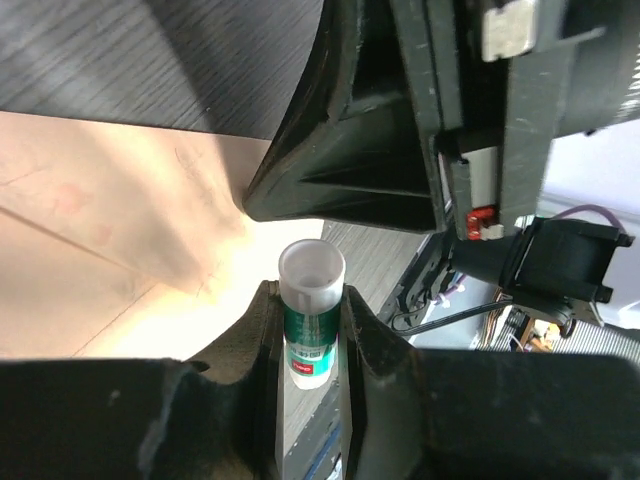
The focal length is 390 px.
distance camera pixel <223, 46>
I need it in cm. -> Approx. 13.6cm.
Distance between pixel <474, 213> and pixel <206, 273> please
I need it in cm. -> Approx. 10.6cm.
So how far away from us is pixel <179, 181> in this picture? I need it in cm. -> Approx. 13.8cm.
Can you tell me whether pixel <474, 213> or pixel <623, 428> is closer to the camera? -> Pixel <623, 428>.
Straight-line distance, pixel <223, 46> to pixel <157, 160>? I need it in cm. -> Approx. 4.6cm.
